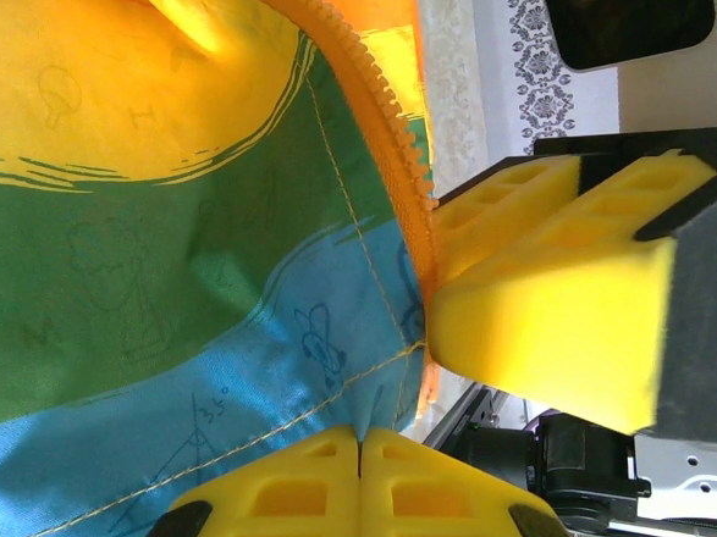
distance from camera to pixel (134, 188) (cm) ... 12.8
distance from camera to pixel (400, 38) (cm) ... 32.2
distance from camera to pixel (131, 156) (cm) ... 12.8
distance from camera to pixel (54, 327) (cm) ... 10.7
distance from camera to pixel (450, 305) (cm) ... 8.6
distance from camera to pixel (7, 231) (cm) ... 10.2
